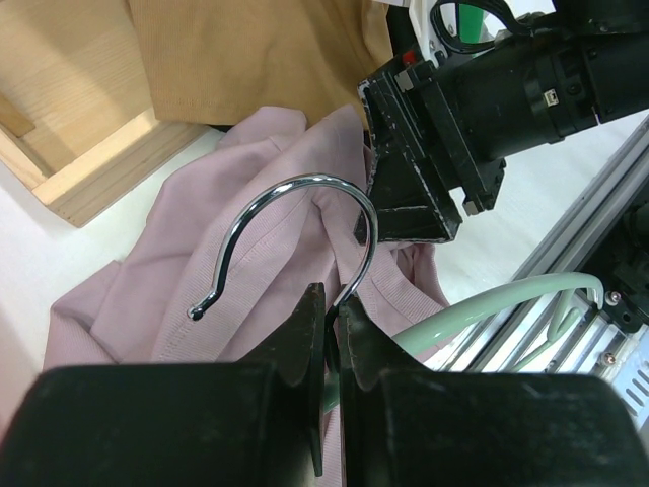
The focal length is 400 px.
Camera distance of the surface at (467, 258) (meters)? 0.354 m.
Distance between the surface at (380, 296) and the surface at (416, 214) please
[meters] 0.094 m.
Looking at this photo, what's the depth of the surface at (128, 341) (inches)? 11.0 in.
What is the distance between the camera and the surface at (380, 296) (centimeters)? 30.7 cm.
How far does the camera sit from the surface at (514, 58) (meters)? 0.183 m.
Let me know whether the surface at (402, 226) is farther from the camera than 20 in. No.
